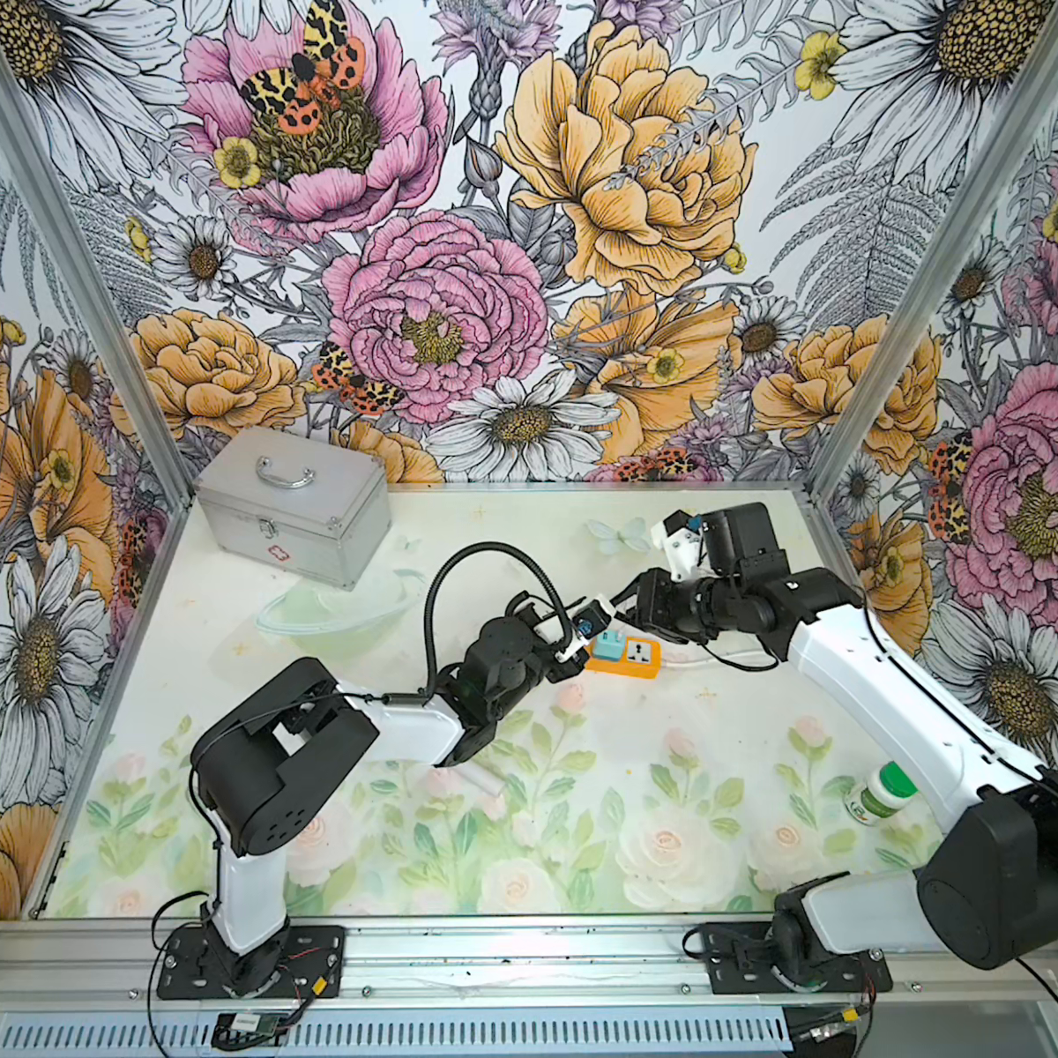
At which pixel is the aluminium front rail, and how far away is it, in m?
(428, 989), 0.742 m
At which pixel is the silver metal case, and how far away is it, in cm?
(320, 513), 99.3 cm
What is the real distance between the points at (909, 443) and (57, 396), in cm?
124.5
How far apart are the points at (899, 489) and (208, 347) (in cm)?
111.0
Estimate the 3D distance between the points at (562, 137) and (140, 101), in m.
0.510
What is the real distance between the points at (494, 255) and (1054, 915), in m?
0.896
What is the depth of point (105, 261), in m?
0.943
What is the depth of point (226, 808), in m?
0.496
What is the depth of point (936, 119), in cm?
81.7
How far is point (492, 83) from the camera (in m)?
0.788
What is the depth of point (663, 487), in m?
1.281
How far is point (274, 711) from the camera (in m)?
0.510
